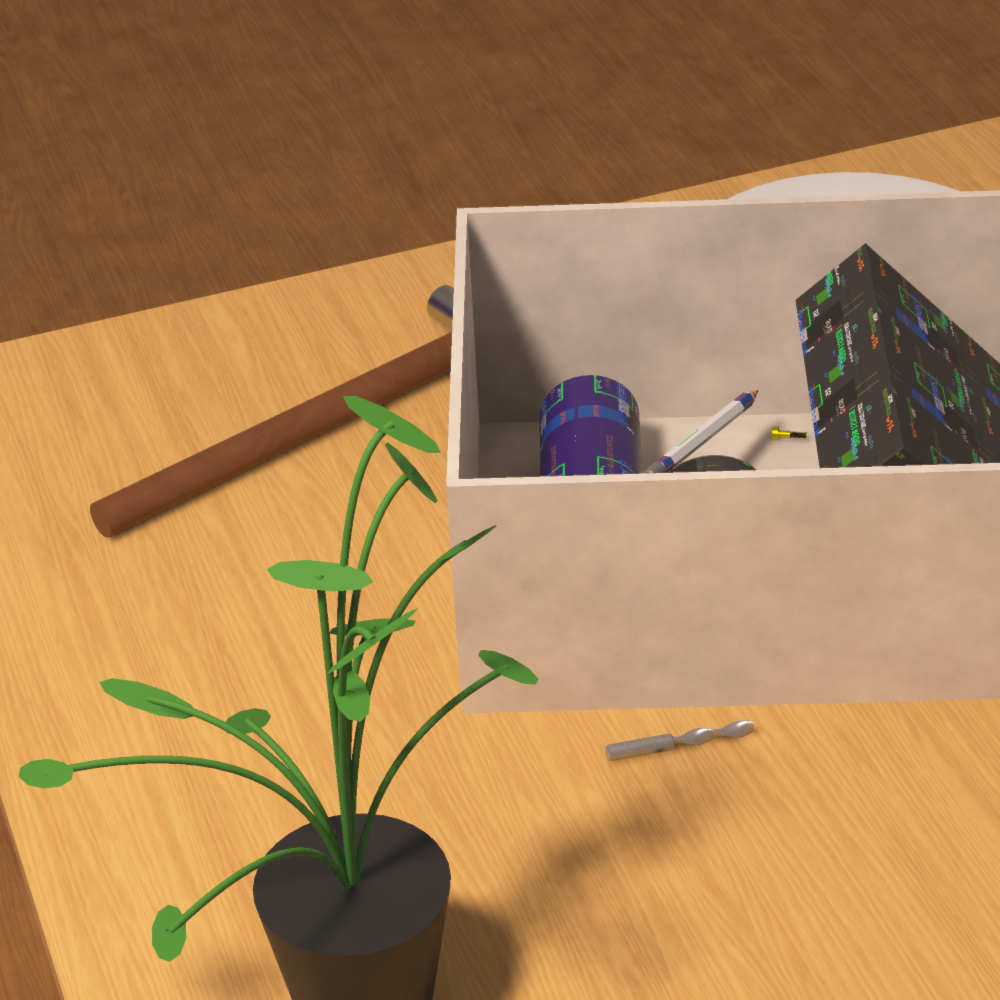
**distance camera the pencil at column 703, row 433**
1.75 meters

**How far away from the viewer does the spot at pixel column 654, row 686 sit?**
1.62 meters

**Straight-line distance, the spot at pixel column 654, row 686 to the hammer at column 278, row 431?**
0.36 meters

**The spot at pixel column 35, row 726 is how far from the camera?**
1.64 meters

**What depth does the camera see the bolt at column 786, row 434 at?**
1.83 meters

**Which one's nearer, the spot at pixel column 464, row 196 or the spot at pixel column 823, row 239?**
the spot at pixel column 823, row 239

